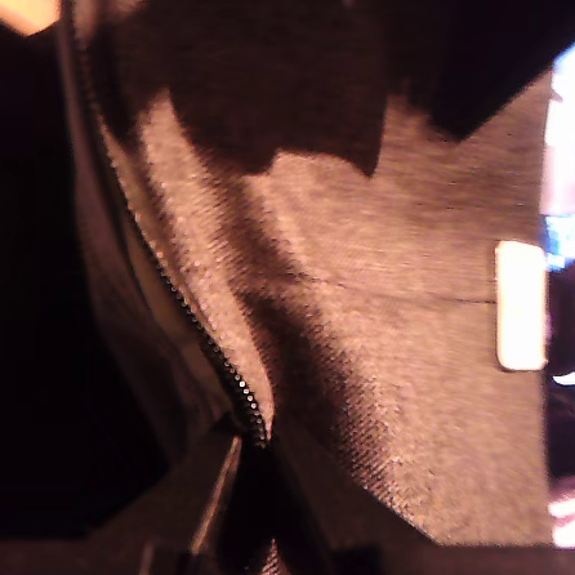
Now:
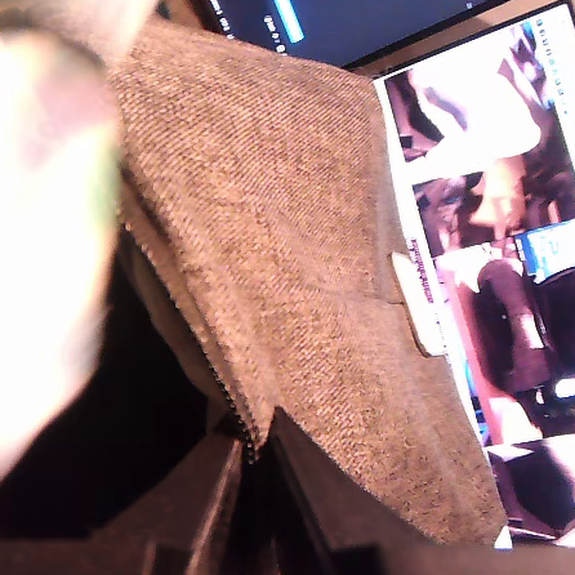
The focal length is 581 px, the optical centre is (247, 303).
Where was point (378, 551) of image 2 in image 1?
on the gripper
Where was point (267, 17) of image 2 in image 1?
out of view
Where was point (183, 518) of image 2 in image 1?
on the gripper
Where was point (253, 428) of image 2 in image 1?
moved
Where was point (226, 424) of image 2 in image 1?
on the gripper
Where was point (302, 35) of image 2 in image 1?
out of view
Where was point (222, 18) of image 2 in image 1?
out of view
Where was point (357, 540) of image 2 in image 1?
on the gripper
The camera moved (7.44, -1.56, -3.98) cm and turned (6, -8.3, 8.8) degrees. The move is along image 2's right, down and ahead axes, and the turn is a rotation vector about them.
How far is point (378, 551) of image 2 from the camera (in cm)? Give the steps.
In image 1: it moves with the camera, so can't triangulate
Estimated depth ~ 5.8 cm
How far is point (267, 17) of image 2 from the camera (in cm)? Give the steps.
In image 1: out of view, so can't triangulate
Estimated depth ~ 54.9 cm
